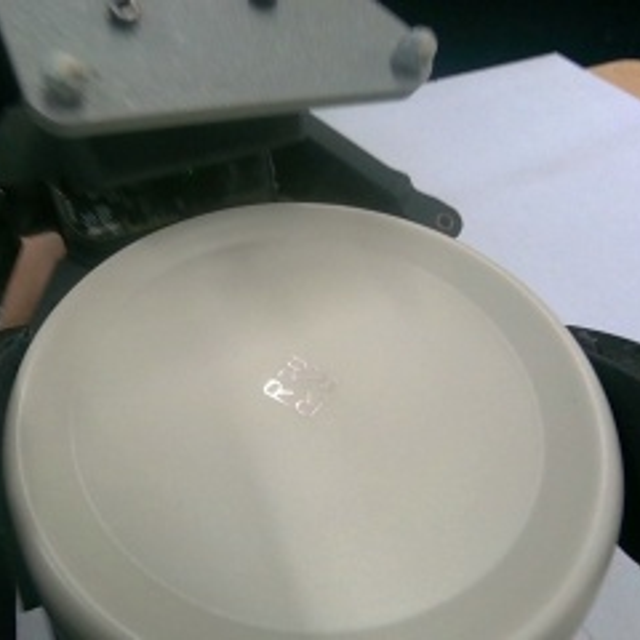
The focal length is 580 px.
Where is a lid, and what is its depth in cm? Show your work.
Location: (313, 457)
Endpoints: (9, 422), (609, 422)
Size in the image = 609 - 9 = 600 px
Actual size: about 7.6 cm
Depth = focal length * actual size / size in the image = 580 * 7.6 / 600 = 7.3 cm
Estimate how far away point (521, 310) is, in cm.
8.5
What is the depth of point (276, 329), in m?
0.084
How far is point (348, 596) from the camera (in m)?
0.063
